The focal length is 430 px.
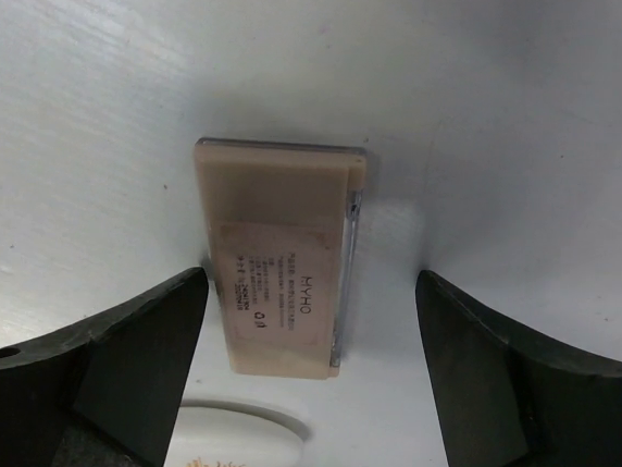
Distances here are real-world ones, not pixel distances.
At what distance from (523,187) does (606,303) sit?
0.066 meters

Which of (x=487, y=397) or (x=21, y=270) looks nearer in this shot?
(x=487, y=397)

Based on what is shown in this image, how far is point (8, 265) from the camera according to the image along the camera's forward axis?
0.519ft

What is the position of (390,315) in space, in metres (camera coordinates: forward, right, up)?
(0.162, 0.030, -0.031)

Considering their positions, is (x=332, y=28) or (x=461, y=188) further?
(x=461, y=188)

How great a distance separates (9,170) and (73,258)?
37 mm

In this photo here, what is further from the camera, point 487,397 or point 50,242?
point 50,242

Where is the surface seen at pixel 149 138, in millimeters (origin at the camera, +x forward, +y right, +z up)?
(118, -44, 26)

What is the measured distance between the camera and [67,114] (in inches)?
4.54

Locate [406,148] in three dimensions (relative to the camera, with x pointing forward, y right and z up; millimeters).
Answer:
(114, 26, 23)

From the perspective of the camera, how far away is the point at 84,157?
0.124m

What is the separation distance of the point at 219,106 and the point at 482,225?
85 millimetres

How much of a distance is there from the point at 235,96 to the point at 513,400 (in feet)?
0.297

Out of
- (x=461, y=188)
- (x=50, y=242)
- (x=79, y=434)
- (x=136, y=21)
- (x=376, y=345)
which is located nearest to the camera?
(x=79, y=434)

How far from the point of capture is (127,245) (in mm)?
147

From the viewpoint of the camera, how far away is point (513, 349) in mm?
79

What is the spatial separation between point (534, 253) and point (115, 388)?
125 mm

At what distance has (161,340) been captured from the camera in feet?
0.370

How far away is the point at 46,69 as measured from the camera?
107mm

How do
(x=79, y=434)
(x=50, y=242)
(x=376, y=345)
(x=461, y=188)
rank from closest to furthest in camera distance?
(x=79, y=434) < (x=461, y=188) < (x=50, y=242) < (x=376, y=345)

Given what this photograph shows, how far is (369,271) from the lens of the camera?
5.77 inches

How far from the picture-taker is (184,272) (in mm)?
143

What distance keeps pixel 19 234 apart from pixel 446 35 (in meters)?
0.148
